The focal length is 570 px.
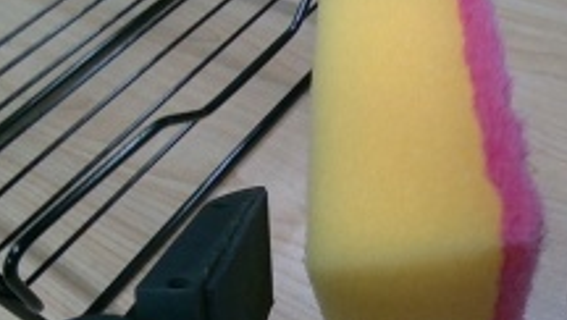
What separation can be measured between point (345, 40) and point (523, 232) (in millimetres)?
45

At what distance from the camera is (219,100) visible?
23.4 centimetres

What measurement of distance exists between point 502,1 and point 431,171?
0.733 ft

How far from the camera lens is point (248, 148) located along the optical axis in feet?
0.774

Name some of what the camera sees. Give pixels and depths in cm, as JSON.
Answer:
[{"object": "sponge", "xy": [413, 184], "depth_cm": 7.1}]

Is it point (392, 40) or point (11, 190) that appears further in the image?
point (11, 190)

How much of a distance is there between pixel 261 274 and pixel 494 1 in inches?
8.58

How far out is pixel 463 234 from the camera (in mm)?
64

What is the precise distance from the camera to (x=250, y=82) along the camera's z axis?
26.3 centimetres

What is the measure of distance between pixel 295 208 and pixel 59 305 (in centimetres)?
8.8

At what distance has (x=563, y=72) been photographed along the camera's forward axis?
0.742 feet

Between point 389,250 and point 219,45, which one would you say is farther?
point 219,45

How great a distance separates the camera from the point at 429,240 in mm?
66

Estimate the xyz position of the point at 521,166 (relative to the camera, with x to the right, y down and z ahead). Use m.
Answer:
(0.030, 0.001, 0.069)

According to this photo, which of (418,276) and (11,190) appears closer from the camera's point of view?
(418,276)

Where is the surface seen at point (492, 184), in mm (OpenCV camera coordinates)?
(26, 3, 68)

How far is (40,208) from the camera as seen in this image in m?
0.227

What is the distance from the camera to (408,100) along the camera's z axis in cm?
8.1
